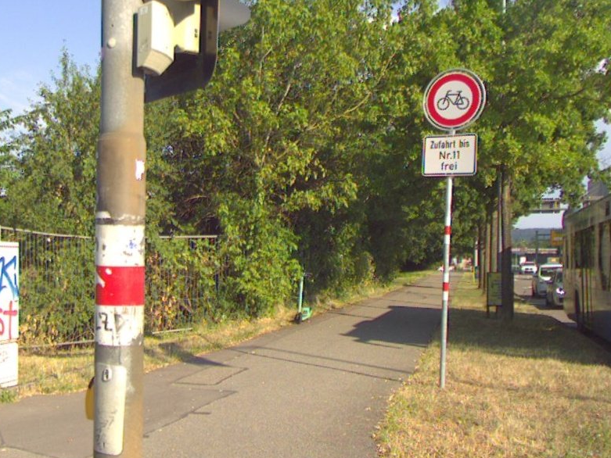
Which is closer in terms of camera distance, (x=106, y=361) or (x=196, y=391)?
(x=196, y=391)

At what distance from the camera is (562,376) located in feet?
33.8

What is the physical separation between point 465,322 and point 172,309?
7137mm

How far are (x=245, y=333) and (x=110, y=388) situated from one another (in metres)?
6.04

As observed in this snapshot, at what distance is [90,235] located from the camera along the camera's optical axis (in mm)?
13180

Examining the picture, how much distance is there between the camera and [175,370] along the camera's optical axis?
32.3 ft

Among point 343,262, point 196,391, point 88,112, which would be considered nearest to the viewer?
point 196,391

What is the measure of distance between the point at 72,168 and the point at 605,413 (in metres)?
9.14

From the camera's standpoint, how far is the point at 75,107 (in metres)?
12.7

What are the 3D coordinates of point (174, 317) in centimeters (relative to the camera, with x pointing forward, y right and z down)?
(1598, -271, 178)

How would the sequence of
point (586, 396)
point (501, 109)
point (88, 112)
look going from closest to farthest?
point (586, 396) < point (88, 112) < point (501, 109)

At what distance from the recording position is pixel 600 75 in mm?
16208

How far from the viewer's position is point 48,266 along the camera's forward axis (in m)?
12.7

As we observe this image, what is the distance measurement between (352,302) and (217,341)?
44.1ft

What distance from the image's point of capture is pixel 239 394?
819 cm

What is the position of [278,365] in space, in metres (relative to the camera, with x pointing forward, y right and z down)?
(10.50, -0.38, 1.76)

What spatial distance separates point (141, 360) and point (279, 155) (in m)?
7.20

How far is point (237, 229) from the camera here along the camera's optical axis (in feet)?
58.8

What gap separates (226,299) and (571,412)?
30.1 ft

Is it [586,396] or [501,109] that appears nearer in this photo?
[586,396]

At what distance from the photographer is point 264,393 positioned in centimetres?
836

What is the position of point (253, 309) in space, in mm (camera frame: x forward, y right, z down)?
(16308, -1092, 1620)

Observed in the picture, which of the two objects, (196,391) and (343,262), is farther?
(343,262)
